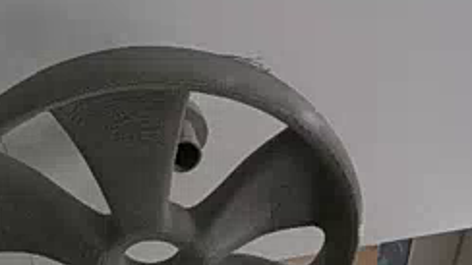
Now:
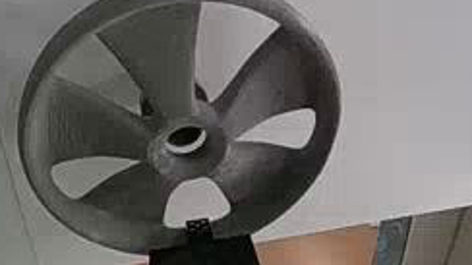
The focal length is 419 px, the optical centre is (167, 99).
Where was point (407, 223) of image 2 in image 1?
[407, 244]
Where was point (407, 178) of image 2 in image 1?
[404, 202]
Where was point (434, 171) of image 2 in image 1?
[430, 194]
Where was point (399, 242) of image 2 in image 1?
[400, 263]
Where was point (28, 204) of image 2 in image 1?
hidden
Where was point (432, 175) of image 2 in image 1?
[428, 198]
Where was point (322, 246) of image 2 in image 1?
out of view
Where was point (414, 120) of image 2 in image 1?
[410, 145]
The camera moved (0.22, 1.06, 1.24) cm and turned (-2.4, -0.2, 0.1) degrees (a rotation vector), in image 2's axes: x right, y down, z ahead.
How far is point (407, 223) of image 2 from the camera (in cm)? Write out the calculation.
In image 1: (407, 244)
Lens distortion: small
Without the rotation = (407, 244) rotated by (2.4, 0.2, -0.1) degrees = (406, 224)
Parallax in x = 406 - 407 = -1 px, too small to triangulate
Estimated depth ≈ 164.7 cm
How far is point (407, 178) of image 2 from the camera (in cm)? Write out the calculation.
In image 1: (404, 202)
Lens distortion: small
Without the rotation = (404, 202) rotated by (2.4, 0.2, -0.1) degrees = (404, 183)
Parallax in y = 183 - 178 = 5 px, too small to triangulate
Estimated depth ≈ 61.5 cm
